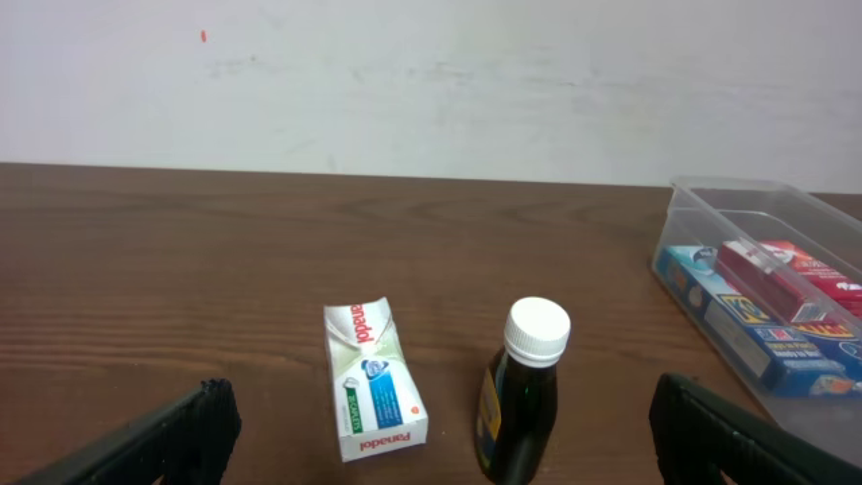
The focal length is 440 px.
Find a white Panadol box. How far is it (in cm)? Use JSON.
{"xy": [381, 416], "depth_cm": 24.8}
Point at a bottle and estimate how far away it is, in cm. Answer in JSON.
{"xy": [516, 416], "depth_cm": 22.1}
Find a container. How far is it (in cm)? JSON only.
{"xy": [744, 213], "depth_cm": 43.0}
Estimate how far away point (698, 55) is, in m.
0.56
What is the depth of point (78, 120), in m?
0.54
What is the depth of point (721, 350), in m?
0.35
